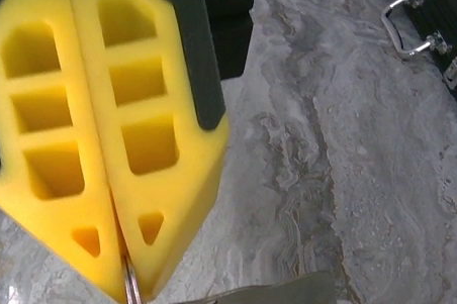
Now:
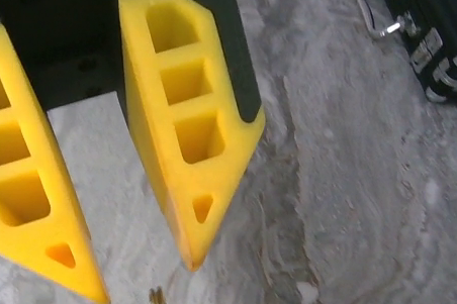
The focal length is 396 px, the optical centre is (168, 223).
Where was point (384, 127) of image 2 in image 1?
[420, 143]
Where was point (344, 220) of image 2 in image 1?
[383, 237]
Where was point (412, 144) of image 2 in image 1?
[451, 160]
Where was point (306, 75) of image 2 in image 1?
[336, 95]
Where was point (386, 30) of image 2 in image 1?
[416, 50]
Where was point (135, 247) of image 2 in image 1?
hidden
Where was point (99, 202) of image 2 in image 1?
hidden
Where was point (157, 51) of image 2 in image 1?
moved
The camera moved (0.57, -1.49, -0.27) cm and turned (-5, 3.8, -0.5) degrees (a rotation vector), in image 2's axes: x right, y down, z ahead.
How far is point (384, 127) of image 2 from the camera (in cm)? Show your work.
Match in image 1: (420, 143)
Lens distortion: small
Corrected for the turn = (420, 143) rotated by (5, -3.8, 0.5) degrees = (390, 112)
Parallax in y = 112 - 127 = -15 px
Pixels from centre = 112 - 223 = -111 px
Depth = (focal length × move down - pixels from centre × move ahead) / parallax = (396 × (-1.49) - (-111) × (-0.27)) / (-15) = (-590.04 - 29.97) / (-15) = -620.01 / (-15) = 41.3 cm
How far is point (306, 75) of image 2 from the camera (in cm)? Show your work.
Match in image 1: (336, 95)
Lens distortion: small
Corrected for the turn = (336, 95) rotated by (5, -3.8, 0.5) degrees = (312, 61)
Parallax in y = 61 - 75 = -14 px
Pixels from centre = 61 - 223 = -162 px
Depth = (focal length × move down - pixels from centre × move ahead) / parallax = (396 × (-1.49) - (-162) × (-0.27)) / (-14) = (-590.04 - 43.74) / (-14) = -633.78 / (-14) = 45.3 cm
